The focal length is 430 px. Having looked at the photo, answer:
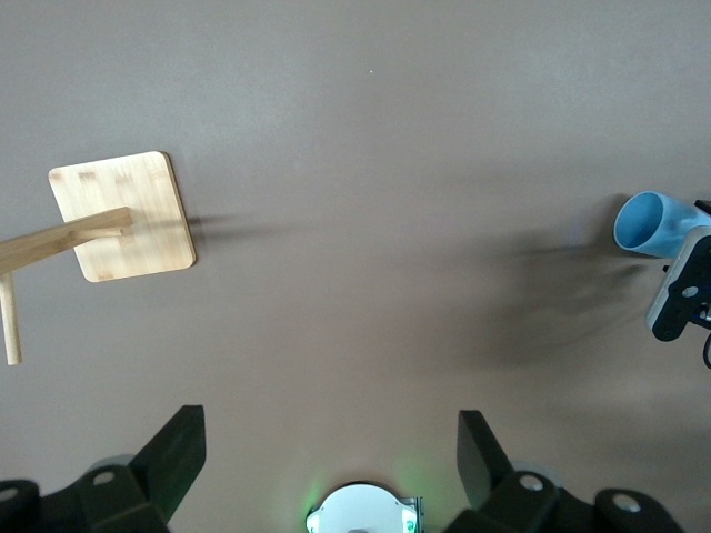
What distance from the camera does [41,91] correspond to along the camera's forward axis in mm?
540

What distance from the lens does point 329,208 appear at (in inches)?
23.09

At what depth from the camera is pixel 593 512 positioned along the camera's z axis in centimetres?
9.9

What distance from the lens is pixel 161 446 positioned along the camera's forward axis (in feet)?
0.397

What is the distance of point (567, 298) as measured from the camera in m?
0.628

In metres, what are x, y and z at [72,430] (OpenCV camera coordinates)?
(-0.463, 0.258, 0.691)

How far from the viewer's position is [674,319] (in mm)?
403

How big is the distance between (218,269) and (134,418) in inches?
11.63

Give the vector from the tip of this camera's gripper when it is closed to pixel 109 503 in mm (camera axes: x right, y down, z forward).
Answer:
(-45, -11, -70)

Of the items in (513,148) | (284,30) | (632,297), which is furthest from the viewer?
(632,297)

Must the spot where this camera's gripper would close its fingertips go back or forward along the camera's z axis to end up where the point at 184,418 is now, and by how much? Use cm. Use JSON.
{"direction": "back", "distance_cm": 2.6}

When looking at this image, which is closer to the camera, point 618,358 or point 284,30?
point 284,30

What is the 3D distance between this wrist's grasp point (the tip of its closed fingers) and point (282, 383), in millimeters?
526

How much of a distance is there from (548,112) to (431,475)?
0.587m

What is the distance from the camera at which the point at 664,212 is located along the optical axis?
0.522 metres

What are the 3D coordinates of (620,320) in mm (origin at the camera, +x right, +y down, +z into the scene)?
(391, 73, 639)

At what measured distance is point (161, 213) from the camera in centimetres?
57.5

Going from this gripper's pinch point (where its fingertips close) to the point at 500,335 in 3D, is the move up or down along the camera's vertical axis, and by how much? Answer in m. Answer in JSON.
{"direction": "down", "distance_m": 0.035}

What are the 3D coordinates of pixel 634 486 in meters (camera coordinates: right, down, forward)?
(0.473, 0.370, 0.731)

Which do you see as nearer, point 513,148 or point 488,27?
point 488,27

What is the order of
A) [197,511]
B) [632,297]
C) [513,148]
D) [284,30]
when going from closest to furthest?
[284,30]
[513,148]
[632,297]
[197,511]

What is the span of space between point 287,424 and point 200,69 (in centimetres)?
52.9

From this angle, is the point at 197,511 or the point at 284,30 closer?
the point at 284,30

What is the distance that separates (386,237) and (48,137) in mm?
463

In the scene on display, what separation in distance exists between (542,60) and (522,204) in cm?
18.1

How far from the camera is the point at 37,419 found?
68.4 centimetres

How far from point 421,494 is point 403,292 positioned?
1.217 ft
